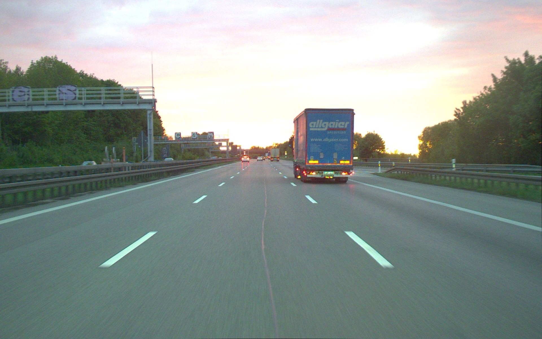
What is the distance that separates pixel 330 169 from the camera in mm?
50797

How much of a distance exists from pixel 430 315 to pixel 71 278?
15.8 feet

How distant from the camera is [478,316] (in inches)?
362

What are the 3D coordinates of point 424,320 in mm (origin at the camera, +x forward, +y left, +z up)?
(8934, -1433, -1418)

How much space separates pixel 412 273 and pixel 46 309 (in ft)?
16.7

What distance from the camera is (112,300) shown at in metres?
10.1

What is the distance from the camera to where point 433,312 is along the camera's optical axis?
9.55m

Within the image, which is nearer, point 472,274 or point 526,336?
point 526,336

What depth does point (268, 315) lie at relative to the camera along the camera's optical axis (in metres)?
9.19

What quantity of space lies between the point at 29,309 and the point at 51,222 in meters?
13.0

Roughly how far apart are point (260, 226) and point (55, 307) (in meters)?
11.3

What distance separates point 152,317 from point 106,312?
1.84 feet

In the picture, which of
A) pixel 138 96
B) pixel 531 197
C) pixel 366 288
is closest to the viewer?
pixel 366 288

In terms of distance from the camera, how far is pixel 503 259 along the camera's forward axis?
47.0 feet

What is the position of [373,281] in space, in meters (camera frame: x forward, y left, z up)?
(11.89, -1.29, -1.41)

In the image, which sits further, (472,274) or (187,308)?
(472,274)

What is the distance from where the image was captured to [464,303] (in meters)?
10.0

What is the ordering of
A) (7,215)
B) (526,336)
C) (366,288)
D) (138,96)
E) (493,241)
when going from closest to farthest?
(526,336), (366,288), (493,241), (7,215), (138,96)

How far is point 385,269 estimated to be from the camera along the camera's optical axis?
1309 cm

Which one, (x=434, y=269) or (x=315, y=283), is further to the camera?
(x=434, y=269)

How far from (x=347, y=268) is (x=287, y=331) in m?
5.00

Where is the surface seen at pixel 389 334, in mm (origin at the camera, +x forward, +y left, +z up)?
(8230, -1027, -1421)

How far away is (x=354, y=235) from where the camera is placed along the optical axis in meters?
18.4
